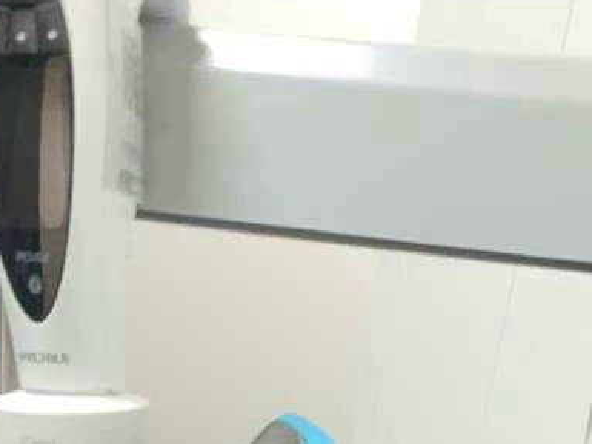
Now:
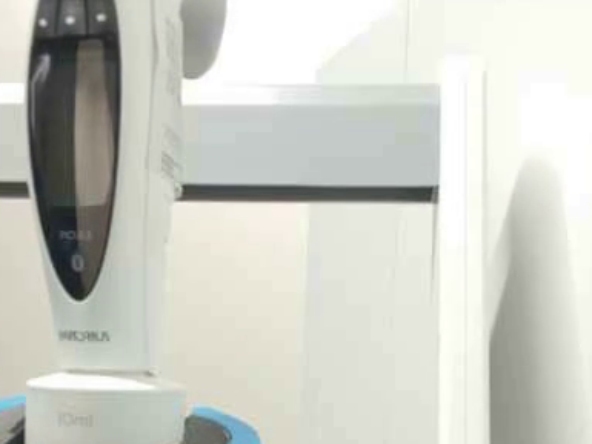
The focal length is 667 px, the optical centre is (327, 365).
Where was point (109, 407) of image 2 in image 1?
moved
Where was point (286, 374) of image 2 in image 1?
[345, 308]
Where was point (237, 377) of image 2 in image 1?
[290, 306]
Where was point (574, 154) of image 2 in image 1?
out of view
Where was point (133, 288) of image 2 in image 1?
moved
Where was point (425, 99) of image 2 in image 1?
out of view
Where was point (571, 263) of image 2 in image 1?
out of view
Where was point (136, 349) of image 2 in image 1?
moved
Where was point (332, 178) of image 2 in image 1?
[449, 232]
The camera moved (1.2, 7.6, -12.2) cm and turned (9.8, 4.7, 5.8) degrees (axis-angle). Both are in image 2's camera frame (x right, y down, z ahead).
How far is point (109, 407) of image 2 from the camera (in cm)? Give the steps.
Same point in image 1: it moved, so can't triangulate
Depth ≈ 10.9 cm
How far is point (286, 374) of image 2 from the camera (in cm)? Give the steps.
Same point in image 1: (345, 308)
Lens distortion: small
Without the rotation = (345, 308) rotated by (-9.8, -4.7, -5.8) degrees = (290, 423)
Parallax in y = 423 − 374 = 49 px
Pixels from centre = 423 − 365 = 58 px
Depth = (focal length × move down − pixels from centre × move ahead) ÷ parallax = (667 × 7.6 − 58 × (-12.2)) ÷ 49 = (5069.2 − (-707.6)) ÷ 49 = 5776.8 ÷ 49 = 117.9 cm
